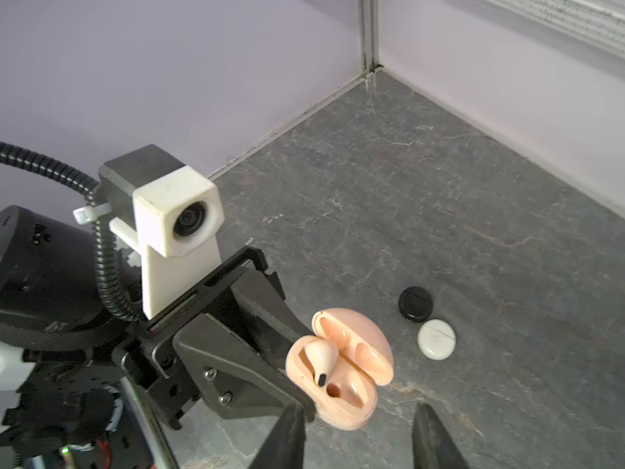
If I pad the canvas so the round black case near (x=416, y=303) ends up centred, which side needs the extra padding, right or left?
(A) left
(B) right
(B) right
Would the NumPy slice img[:, :img.shape[1] // 2] include the round white case near (x=436, y=340)?
(A) no
(B) yes
(A) no
Should the operator aim the camera further left or right to frame the round black case near (x=416, y=303) in the middle?
(A) left
(B) right
(B) right
Would a small pan to the right move the round white case near (x=436, y=340) closer to the edge of the picture?
(A) yes
(B) no
(B) no
